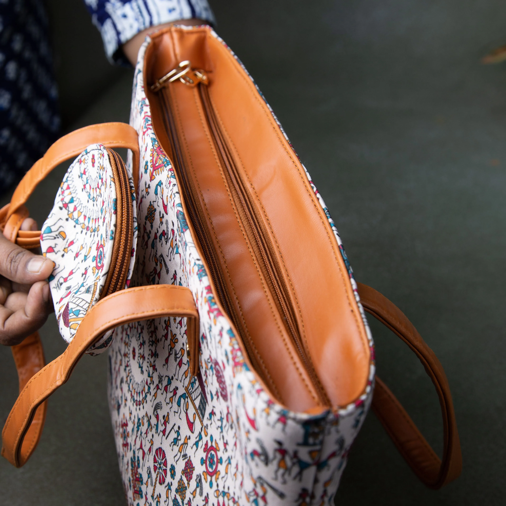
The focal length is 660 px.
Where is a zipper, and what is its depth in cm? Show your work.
Position in the image: (245, 217)
Edges: (171, 71), (328, 404)
Apparent size = √((328 − 171)² + (404 − 71)²) = 368 px
Real size ≈ 22.1 cm
Distance from the camera = focal length × real size ÷ apparent size = 660 × 22.1 ÷ 368 = 39.6 cm
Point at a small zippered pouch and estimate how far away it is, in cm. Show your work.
Position in the image: (90, 237)
Edges: (87, 352), (102, 145)
Apparent size = √((102 − 87)² + (352 − 145)²) = 208 px
Real size ≈ 12.4 cm
Distance from the camera = focal length × real size ÷ apparent size = 660 × 12.4 ÷ 208 = 39.3 cm
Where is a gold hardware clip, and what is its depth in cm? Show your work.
Position in the image: (182, 76)
Edges: (151, 86), (204, 72)
Apparent size = √((204 − 151)² + (86 − 72)²) = 55 px
Real size ≈ 4.0 cm
Distance from the camera = focal length × real size ÷ apparent size = 660 × 4.0 ÷ 55 = 48.0 cm
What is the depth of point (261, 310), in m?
0.36
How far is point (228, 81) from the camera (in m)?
0.46
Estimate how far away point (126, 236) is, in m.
0.37
